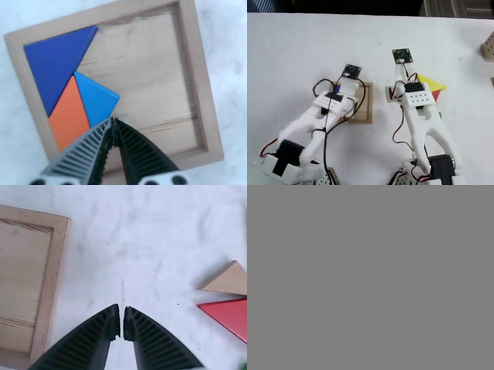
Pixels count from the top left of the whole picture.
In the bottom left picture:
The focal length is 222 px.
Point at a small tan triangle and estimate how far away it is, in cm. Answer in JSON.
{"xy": [233, 282], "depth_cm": 15.6}
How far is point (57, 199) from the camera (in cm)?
16.9
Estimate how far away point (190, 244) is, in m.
0.17
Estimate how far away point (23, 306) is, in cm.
17.3
